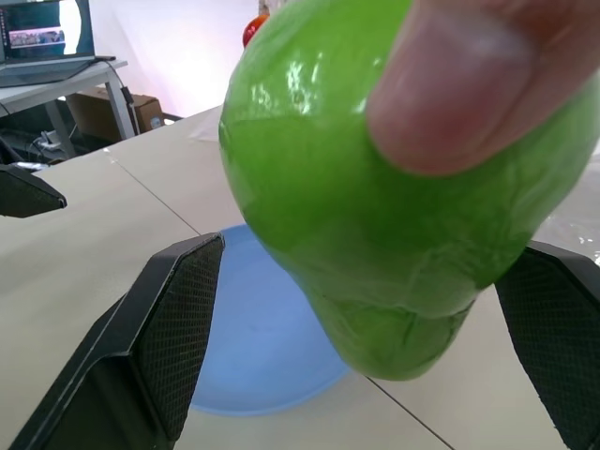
Q: Would the spot at pixel (233, 145) be farther from the viewpoint than the spot at pixel (501, 52)? Yes or no?
A: yes
Q: Please determine how far apart the spot at pixel (152, 184) and the spot at pixel (514, 132) are. [cm]
A: 53.7 centimeters
Q: Find the distance between the spot at pixel (514, 132) and the camera. [cm]
A: 5.2 centimeters
